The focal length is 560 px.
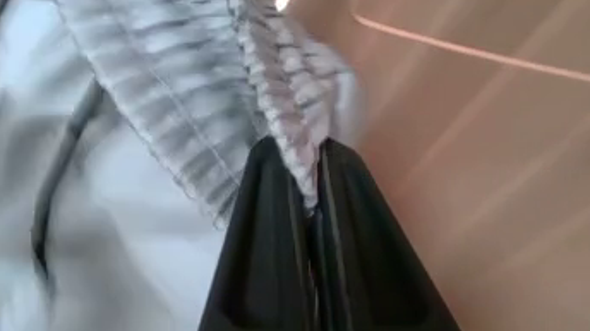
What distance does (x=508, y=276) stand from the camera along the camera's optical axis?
0.858 metres

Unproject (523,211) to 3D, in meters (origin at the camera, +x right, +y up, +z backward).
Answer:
(0.310, -0.064, -0.775)

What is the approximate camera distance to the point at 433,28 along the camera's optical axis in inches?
26.55

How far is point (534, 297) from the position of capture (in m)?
0.857

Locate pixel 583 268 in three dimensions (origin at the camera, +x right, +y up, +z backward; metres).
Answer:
(0.392, -0.141, -0.776)

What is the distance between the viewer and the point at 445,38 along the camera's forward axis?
0.672 meters

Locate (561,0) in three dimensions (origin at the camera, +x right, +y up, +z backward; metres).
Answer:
(0.270, 0.167, -0.584)

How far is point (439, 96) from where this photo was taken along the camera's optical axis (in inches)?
28.31

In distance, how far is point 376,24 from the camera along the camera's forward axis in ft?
2.344

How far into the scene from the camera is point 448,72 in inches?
27.32

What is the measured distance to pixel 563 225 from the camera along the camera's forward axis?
0.753m

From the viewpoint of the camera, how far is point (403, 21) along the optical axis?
694 millimetres
